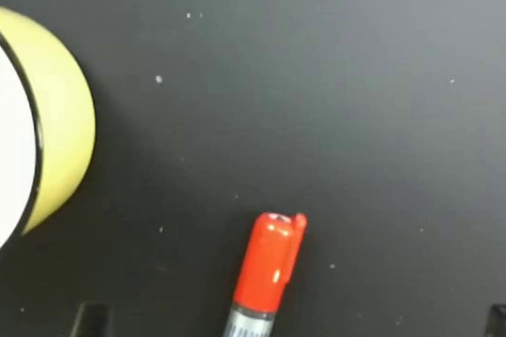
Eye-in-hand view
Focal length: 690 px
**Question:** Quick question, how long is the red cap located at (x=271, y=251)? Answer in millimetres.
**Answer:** The estimated length of the red cap located at (x=271, y=251) is 38 millimetres.

